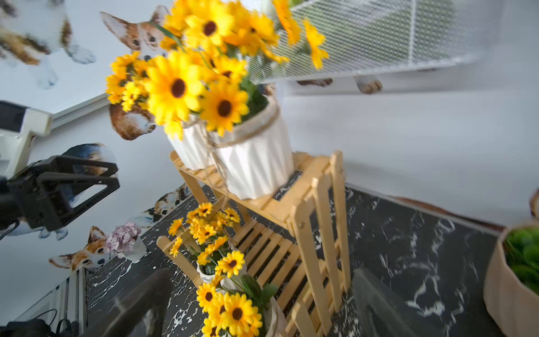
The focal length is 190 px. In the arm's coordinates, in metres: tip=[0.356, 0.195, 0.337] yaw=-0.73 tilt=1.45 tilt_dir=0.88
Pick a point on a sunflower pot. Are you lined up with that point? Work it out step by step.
Sunflower pot: at (253, 150)
Where the gripper would land if lowered straight down: below the image
Gap right in the image ≈ -0.007 m
Gap up in the image ≈ 0.113 m
Image right, in the arm's axes = (cos(yaw), sin(yaw)) = (cos(-0.73), sin(-0.73)) = (0.745, -0.667)
Image up, in the arm's axes = (-sin(yaw), cos(yaw)) = (0.667, 0.745)
Move = gap right * image right + gap up * image up = -0.007 * (0.745, -0.667) + 0.113 * (0.667, 0.745) = (0.070, 0.089) m
Goal = tip + move = (0.356, 0.195) + (0.070, 0.089) = (0.426, 0.284) m
Distance to move = sqrt(0.070^2 + 0.089^2) = 0.113 m
Lined up (within 0.02 m)? 0.113 >= 0.02, so no
